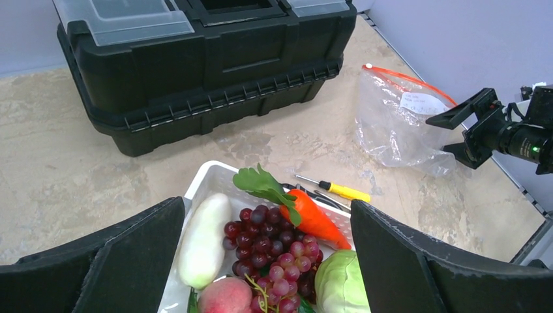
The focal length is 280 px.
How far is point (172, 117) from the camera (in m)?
0.373
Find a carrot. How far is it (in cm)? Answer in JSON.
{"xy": [258, 182], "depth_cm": 32.0}
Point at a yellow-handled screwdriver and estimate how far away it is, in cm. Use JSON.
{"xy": [346, 192], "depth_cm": 50.4}
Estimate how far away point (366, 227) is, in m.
0.119
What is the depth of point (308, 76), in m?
0.478
